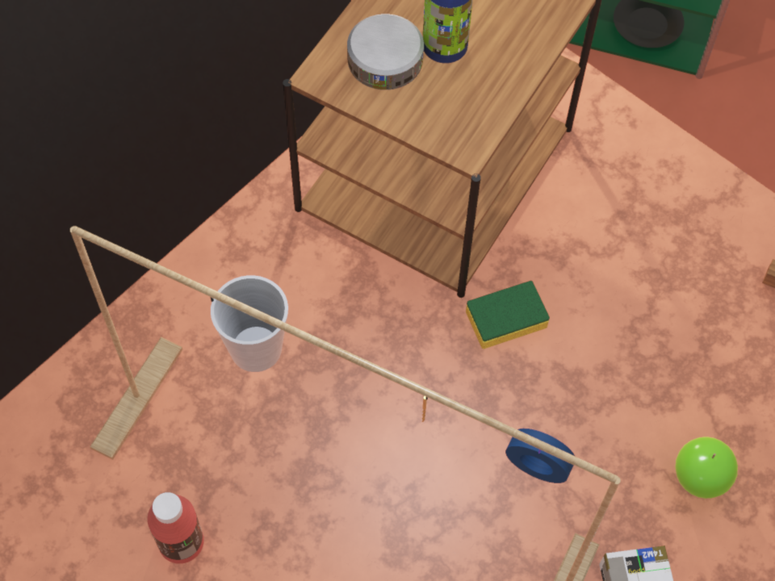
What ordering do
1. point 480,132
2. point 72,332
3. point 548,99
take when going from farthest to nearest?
point 72,332
point 548,99
point 480,132

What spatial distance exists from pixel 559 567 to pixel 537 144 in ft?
1.873

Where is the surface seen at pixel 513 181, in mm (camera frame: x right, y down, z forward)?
(163, -142, 1764)

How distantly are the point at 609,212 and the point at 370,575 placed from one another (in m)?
0.570

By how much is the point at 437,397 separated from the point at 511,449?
3.35 inches

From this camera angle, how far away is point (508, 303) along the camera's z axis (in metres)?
1.658

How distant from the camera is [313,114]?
2.393 m

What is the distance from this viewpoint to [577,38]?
289.0cm

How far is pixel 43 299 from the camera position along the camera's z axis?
2.076 m

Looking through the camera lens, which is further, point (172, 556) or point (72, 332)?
point (72, 332)

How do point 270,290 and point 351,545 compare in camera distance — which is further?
point 351,545

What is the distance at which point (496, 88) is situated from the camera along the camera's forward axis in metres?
1.512

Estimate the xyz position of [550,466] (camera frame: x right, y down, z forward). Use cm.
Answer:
(14.5, 15.7, 120.3)

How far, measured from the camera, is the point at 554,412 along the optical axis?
162.1 cm

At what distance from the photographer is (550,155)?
178.8 cm

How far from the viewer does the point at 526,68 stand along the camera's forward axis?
1.525 m

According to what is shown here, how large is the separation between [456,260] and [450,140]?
0.262 metres
